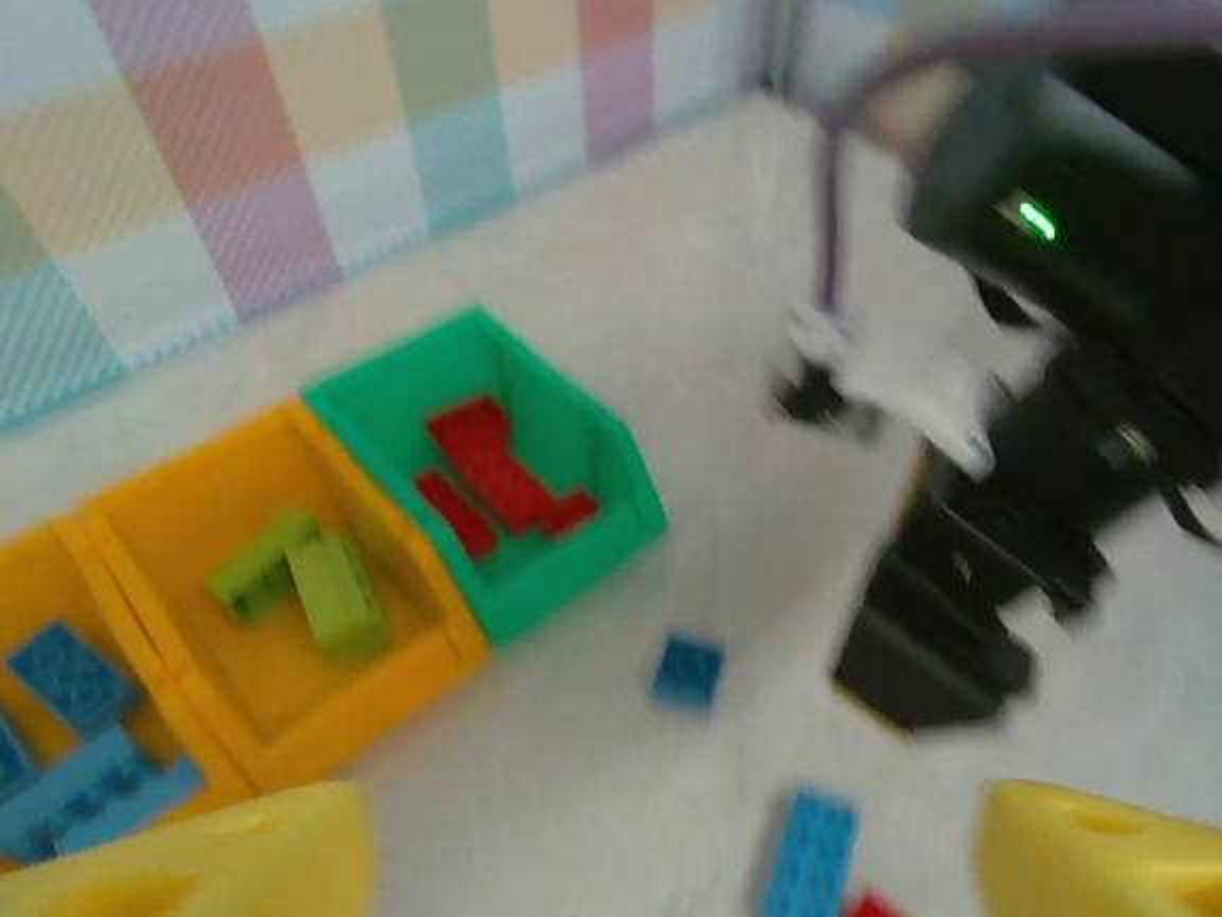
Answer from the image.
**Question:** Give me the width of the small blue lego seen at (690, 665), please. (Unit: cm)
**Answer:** 3.0

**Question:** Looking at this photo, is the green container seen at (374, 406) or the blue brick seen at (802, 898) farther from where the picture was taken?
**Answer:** green container

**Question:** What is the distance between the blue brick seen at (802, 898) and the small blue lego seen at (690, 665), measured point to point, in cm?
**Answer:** 12.2

